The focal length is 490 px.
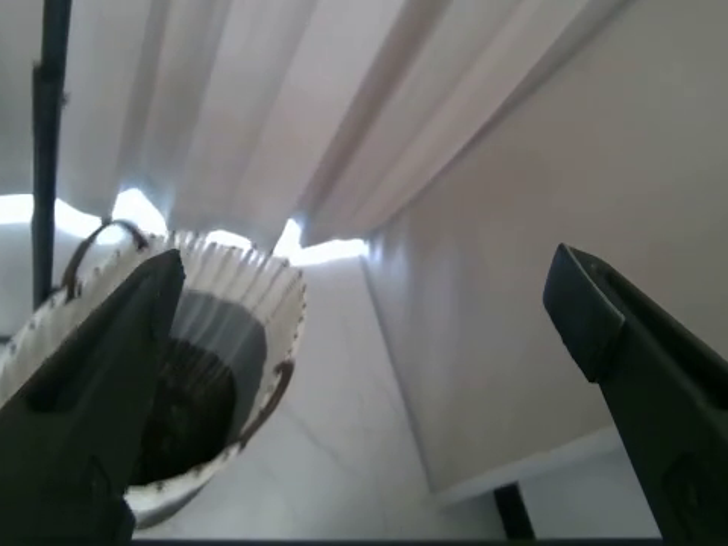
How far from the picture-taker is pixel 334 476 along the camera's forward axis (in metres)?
1.192

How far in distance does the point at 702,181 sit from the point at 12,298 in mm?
1397

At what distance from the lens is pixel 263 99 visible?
3.171 ft

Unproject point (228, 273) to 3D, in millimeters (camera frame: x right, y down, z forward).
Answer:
(-248, 1, 886)

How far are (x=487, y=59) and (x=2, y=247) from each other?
1130 mm

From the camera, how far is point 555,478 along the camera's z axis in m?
1.214

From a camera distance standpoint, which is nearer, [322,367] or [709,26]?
[709,26]

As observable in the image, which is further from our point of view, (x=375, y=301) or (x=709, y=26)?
(x=375, y=301)

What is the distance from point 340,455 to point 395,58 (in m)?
0.928

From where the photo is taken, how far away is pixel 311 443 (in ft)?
3.947

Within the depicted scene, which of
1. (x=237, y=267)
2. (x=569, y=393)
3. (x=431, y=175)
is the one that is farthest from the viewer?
(x=431, y=175)

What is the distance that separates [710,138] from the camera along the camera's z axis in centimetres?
94.9

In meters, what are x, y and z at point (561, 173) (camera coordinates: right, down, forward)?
(0.456, -0.230, 1.162)

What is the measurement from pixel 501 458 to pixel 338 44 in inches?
38.73

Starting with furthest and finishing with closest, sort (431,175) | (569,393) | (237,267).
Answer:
(431,175) → (569,393) → (237,267)

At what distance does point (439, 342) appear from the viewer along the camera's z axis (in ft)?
4.464

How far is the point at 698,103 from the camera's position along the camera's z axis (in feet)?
3.184

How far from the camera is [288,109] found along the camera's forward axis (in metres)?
1.003

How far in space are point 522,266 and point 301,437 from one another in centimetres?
68.0

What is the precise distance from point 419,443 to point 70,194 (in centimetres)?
108.9

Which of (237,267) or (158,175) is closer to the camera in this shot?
(237,267)

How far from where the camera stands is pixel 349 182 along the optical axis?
1274 millimetres

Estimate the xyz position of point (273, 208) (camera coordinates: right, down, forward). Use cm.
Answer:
(-23.0, -16.5, 124.7)
